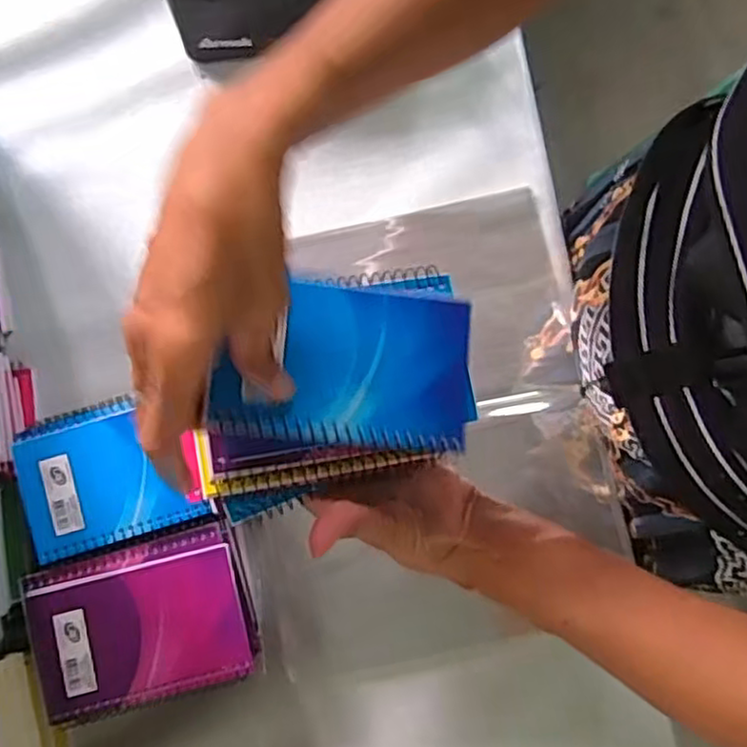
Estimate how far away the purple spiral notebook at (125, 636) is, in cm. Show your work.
Opposite edges: (31, 654), (248, 594)
Physical size ≈ 14.3 cm
Size in the image = sqrt((248 - 31)^2 + (654 - 594)^2) = 225 px
Focal length ≈ 680 px
Distance from the camera = focal length * physical size / size in the image = 680 * 14.3 / 225 = 43.2 cm
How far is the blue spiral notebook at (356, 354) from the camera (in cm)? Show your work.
Opposite edges: (208, 381), (478, 411)
Physical size ≈ 13.5 cm
Size in the image = sqrt((478 - 208)^2 + (411 - 381)^2) = 272 px
Distance from the camera = focal length * physical size / size in the image = 680 * 13.5 / 272 = 33.8 cm
